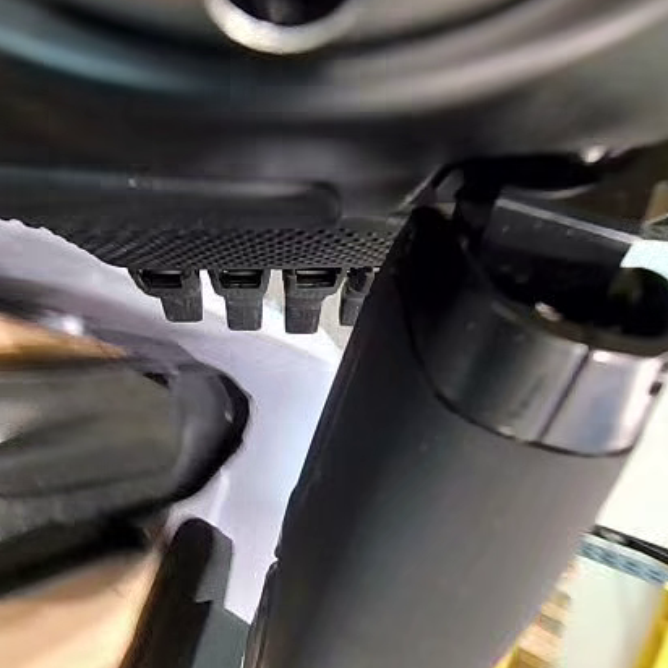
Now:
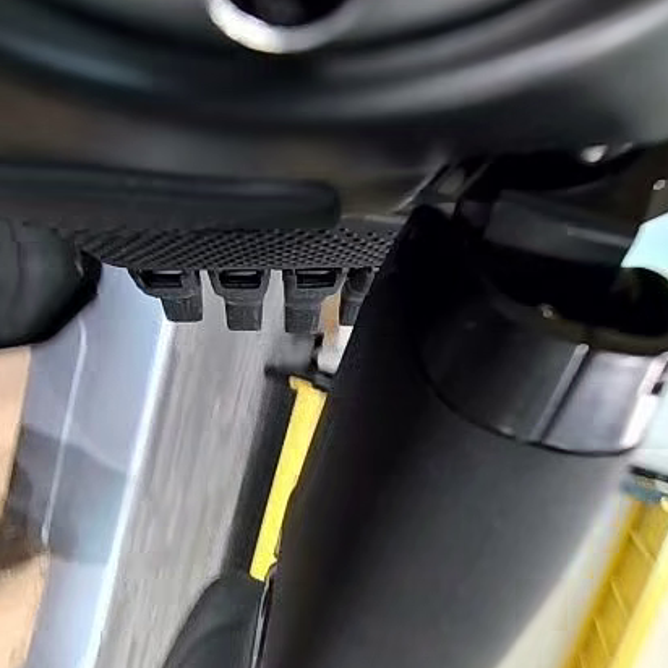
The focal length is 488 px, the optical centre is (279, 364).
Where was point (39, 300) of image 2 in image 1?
[199, 453]
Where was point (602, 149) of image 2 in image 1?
on the gripper
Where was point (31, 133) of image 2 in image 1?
on the gripper
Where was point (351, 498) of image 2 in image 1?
on the gripper
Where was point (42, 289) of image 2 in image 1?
[203, 442]
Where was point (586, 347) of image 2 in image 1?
on the gripper
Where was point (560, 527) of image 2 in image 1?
on the gripper
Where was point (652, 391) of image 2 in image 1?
on the gripper
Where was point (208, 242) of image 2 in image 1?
on the gripper
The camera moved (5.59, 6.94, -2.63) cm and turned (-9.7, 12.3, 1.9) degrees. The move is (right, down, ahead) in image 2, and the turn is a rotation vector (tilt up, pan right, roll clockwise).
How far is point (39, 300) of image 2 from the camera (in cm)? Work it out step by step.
In image 1: (199, 453)
Lens distortion: small
With the camera's turn undone = (199, 453) rotated by (9.7, -12.3, -1.9) degrees = (90, 376)
Disparity in y = 376 - 300 = 76 px
Pixels from centre = 376 - 364 = 12 px
Depth = (focal length * move down - pixels from centre * move ahead) / disparity = (488 * 6.94 - 12 * (-2.63)) / 76 = (3386.72 - (-31.56)) / 76 = 3418.28 / 76 = 45.0 cm
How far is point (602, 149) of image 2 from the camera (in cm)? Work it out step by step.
In image 1: it moves with the camera, so can't triangulate
Estimated depth ≈ 4.8 cm
